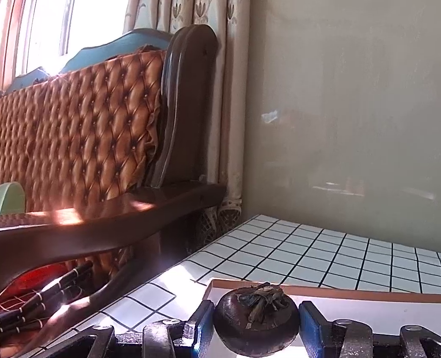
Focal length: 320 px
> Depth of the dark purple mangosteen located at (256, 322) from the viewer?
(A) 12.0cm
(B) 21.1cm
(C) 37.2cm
A
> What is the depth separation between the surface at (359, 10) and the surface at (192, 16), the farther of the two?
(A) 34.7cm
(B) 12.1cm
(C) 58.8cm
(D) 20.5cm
B
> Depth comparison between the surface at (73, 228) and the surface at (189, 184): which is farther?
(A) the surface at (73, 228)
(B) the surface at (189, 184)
B
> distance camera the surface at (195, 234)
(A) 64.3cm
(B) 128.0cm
A
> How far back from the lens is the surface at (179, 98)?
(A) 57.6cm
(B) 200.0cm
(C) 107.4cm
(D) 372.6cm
A
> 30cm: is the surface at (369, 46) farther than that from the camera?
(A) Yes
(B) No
A
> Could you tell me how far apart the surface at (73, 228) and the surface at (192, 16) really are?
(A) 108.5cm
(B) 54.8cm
B
